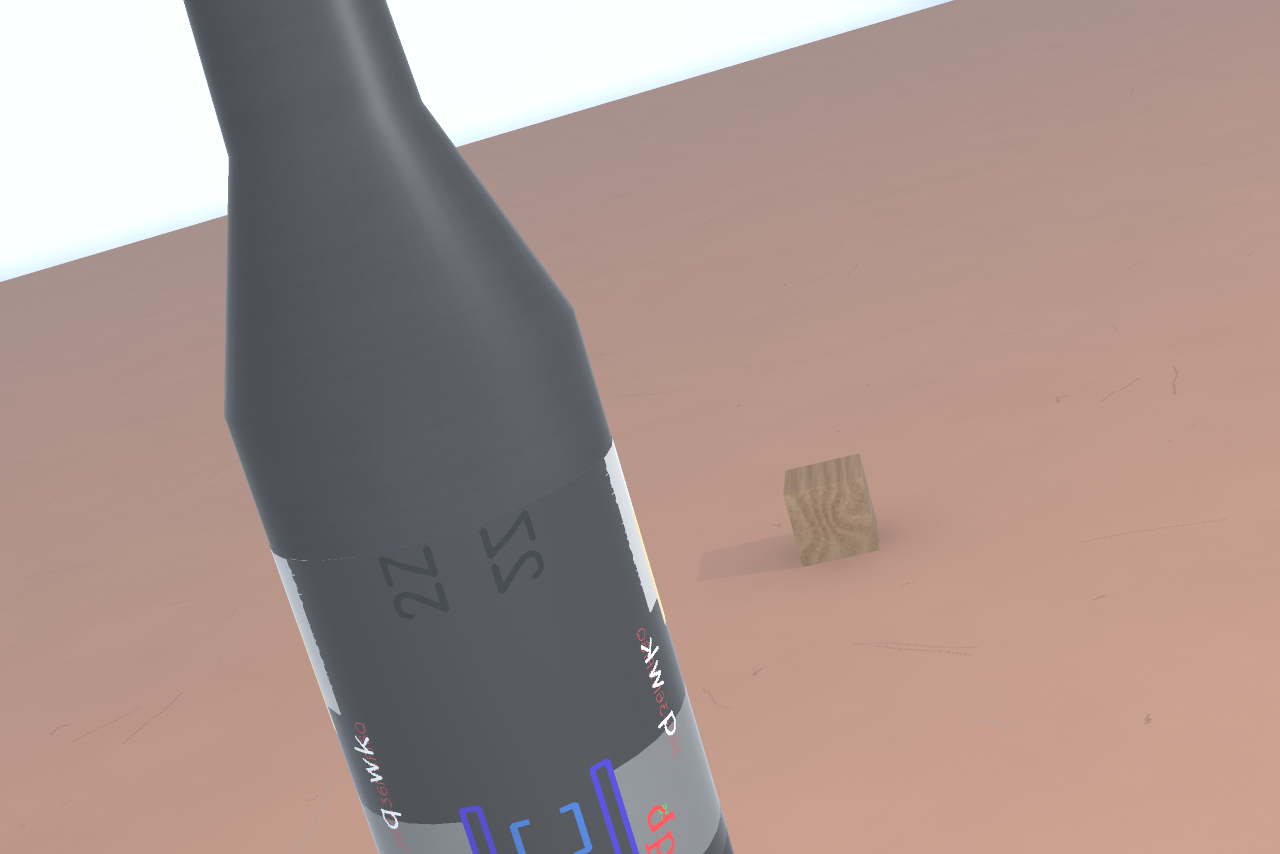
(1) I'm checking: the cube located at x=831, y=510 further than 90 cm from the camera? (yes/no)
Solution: No
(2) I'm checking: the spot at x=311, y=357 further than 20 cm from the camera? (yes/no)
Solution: Yes
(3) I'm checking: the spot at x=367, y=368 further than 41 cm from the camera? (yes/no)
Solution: No
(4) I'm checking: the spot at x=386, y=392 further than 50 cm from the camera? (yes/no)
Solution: No
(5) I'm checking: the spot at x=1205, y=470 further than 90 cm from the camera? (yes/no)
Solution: No
